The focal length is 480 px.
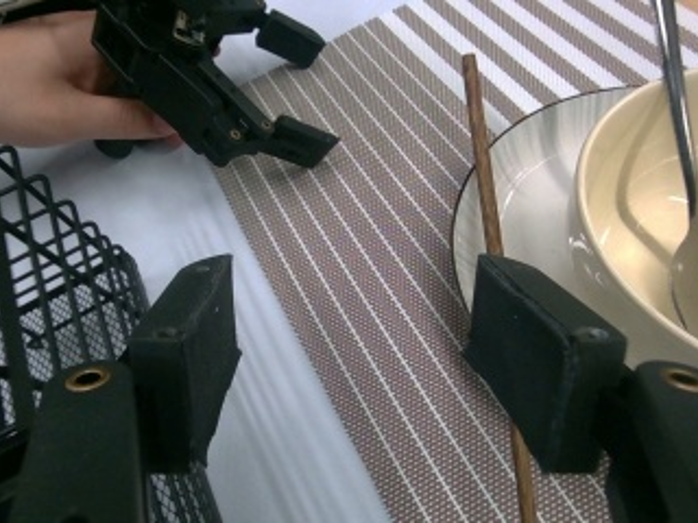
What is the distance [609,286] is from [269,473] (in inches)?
6.02

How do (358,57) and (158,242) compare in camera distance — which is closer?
(158,242)

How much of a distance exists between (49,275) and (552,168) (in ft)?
0.92

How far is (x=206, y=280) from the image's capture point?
0.09 metres

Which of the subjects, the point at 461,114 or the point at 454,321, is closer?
the point at 454,321

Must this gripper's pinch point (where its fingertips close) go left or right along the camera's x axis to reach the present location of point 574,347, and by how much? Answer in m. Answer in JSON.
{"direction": "right", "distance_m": 0.032}

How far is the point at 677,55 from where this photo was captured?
17.7 centimetres

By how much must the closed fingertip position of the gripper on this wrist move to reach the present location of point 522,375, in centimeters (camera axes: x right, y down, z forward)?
(2.9, 1.3, -2.9)

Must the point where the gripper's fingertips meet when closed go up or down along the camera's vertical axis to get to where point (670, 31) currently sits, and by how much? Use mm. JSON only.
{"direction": "up", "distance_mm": 87}

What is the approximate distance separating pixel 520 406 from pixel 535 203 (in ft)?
0.58

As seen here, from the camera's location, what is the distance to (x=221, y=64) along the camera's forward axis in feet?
1.09

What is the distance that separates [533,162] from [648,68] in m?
0.11

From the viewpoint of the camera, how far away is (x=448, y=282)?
0.776ft

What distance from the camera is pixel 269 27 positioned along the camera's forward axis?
0.29 m

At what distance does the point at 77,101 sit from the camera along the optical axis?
9.24 inches

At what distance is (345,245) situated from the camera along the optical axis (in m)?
0.25

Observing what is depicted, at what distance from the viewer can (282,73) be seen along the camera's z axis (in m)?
0.32

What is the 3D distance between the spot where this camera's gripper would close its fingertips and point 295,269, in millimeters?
139

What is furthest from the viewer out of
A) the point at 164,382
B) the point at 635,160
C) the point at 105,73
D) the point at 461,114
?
the point at 461,114

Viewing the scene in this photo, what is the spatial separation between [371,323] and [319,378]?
0.04m

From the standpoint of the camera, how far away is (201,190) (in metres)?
0.28

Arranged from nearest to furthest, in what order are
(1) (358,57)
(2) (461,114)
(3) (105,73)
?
(3) (105,73)
(2) (461,114)
(1) (358,57)

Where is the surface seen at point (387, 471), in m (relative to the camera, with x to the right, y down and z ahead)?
(0.016, 0.088, 0.200)

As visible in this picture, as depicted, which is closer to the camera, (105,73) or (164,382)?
(164,382)

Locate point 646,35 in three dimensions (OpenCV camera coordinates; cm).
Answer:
(17.9, -13.6, 29.7)

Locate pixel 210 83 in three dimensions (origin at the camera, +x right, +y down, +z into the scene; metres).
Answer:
(-0.068, -0.087, 0.226)
